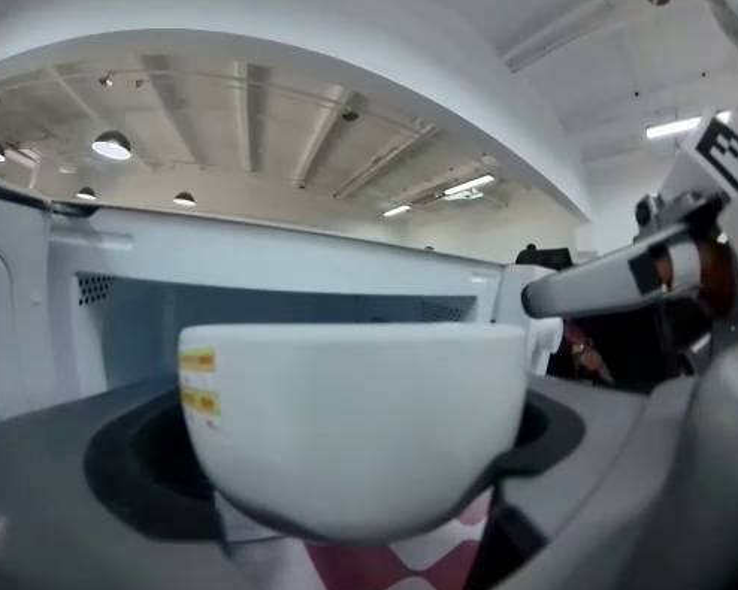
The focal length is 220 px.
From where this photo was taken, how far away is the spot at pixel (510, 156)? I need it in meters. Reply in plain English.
About 1.8 m from the camera.
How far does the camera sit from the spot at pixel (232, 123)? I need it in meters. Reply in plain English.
The camera is 3.2 m from the spot at pixel (232, 123).
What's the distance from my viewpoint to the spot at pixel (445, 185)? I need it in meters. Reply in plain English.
Somewhere near 5.2 m.
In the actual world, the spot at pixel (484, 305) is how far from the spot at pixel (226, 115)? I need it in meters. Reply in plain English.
Just about 5.1 m.
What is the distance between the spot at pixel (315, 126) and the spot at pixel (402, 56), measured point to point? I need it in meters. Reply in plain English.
It's about 3.2 m.
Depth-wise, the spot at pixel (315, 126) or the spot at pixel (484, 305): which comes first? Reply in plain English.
The spot at pixel (484, 305), I think.
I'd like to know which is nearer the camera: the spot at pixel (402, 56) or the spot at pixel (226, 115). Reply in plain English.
The spot at pixel (402, 56) is closer.
